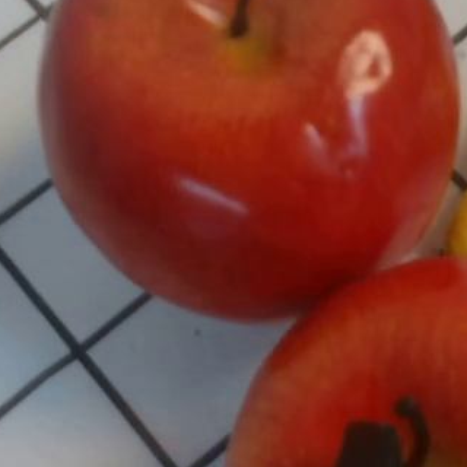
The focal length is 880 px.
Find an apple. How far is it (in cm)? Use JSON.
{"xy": [250, 111], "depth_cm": 14.0}
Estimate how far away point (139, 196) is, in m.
0.15
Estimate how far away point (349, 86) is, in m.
0.14
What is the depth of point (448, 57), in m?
0.16
